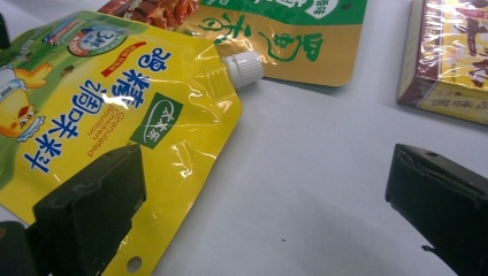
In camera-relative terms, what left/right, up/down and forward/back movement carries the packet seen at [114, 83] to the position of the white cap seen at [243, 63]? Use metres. Right by 0.079 m, up by 0.013 m and forward by 0.005 m.
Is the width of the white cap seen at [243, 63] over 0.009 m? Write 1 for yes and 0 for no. 1
